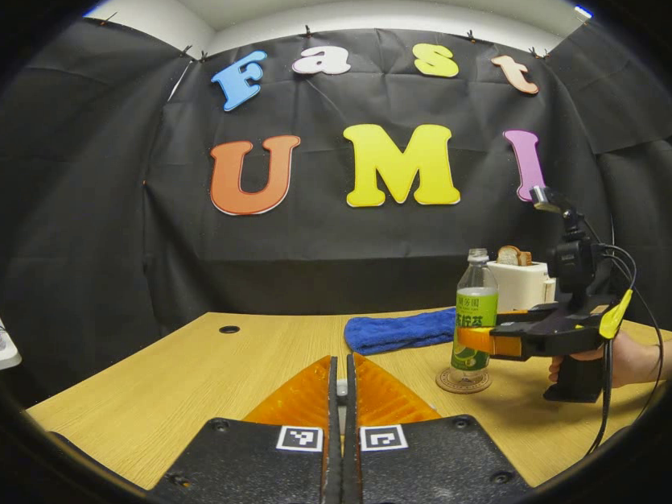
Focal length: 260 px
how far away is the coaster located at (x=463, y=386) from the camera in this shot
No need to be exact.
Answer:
28 cm
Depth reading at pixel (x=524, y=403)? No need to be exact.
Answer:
20 cm
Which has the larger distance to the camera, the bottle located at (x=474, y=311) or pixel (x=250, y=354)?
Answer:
pixel (x=250, y=354)
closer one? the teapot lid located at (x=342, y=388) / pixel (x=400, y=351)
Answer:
the teapot lid located at (x=342, y=388)
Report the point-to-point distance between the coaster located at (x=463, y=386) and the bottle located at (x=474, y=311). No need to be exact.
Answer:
15 cm
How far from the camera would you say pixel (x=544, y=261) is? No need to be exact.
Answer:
64 cm
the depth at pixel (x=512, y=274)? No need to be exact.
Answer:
50 cm
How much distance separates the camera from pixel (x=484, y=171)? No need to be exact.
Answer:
66 cm
